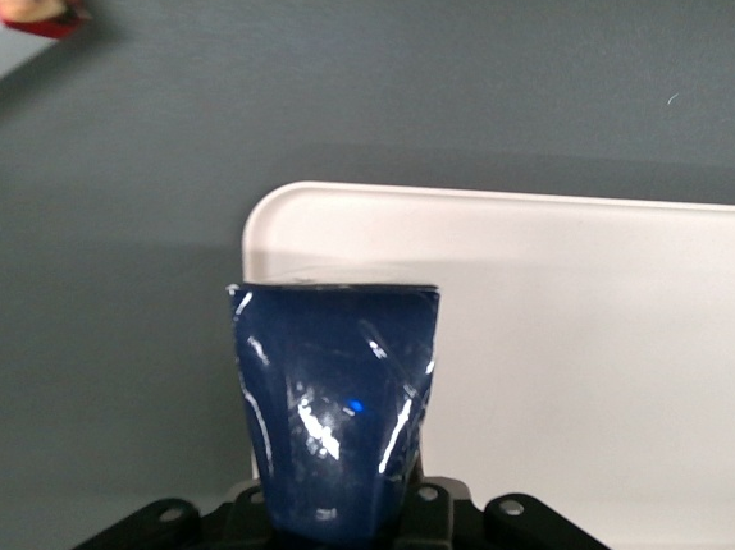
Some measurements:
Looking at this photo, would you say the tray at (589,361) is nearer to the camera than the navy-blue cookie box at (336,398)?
No.
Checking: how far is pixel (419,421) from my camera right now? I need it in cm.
10.4
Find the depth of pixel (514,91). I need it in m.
0.236
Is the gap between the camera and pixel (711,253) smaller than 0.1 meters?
No.
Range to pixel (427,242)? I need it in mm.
245
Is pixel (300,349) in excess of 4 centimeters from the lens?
Yes.
